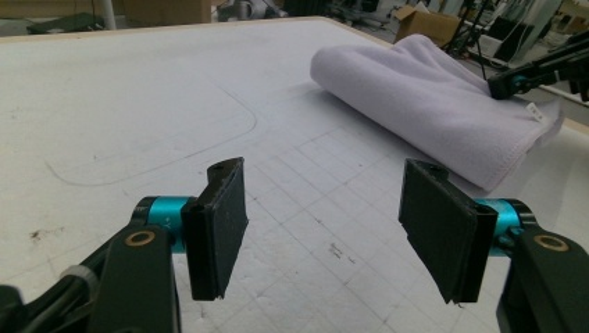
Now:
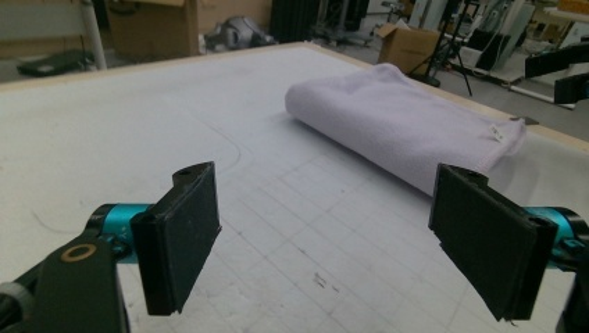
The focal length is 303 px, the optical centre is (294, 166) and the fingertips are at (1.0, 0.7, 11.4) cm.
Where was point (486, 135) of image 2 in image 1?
[524, 115]
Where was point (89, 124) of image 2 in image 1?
[102, 80]
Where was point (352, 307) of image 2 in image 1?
[368, 279]
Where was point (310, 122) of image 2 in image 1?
[336, 91]
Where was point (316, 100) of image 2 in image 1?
[348, 64]
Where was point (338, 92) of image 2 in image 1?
[369, 59]
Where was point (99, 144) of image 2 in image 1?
[112, 101]
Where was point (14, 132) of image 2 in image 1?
[27, 83]
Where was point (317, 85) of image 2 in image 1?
[348, 50]
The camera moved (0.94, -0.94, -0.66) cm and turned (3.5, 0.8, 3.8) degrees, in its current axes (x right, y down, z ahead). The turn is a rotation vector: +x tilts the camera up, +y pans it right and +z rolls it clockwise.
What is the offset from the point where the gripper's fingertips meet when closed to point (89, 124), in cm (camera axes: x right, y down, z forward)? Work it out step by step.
Same point in image 1: (102, 80)
Lens distortion: small
Without the rotation = (102, 80) rotated by (-3.5, -0.8, -3.8) degrees = (94, 112)
Parallax in y = 112 - 124 = -12 px
Pixels from centre = 112 - 166 = -54 px
Depth = (focal length * move down - pixels from centre * move ahead) / parallax = (303 * (-0.94) - (-54) * (-0.66)) / (-12) = (-284.82 - 35.64) / (-12) = -320.46 / (-12) = 26.7 cm
Right of the camera ~ -18.3 cm
Down from the camera ~ -3.8 cm
From the fingertips = (right, down, depth) - fingertips = (-18.3, -3.8, 26.7) - (1.0, 0.7, 11.4) = (-19.3, -4.5, 15.3) cm
Between the fingers? no
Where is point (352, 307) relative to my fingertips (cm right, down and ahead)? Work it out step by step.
Same point in image 1: (368, 279)
Lens distortion: small
Without the rotation = (368, 279) rotated by (-3.5, -0.8, -3.8) degrees = (373, 295)
Parallax in x = 373 - 352 = 21 px
Pixels from centre = 373 - 294 = 79 px
Depth = (focal length * move right - pixels from centre * move ahead) / parallax = (303 * 0.94 - 79 * (-0.66)) / 21 = (284.82 - (-52.14)) / 21 = 336.96 / 21 = 16.0 cm
Right of the camera = (x - centre x) * depth / focal length = (352 - 294) * 16.0 / 303 = 3.1 cm
Down from the camera = (y - centre y) * depth / focal length = (307 - 166) * 16.0 / 303 = 7.4 cm
From the fingertips = (right, down, depth) - fingertips = (3.1, 7.4, 16.0) - (1.0, 0.7, 11.4) = (2.1, 6.7, 4.6) cm
Between the fingers? no
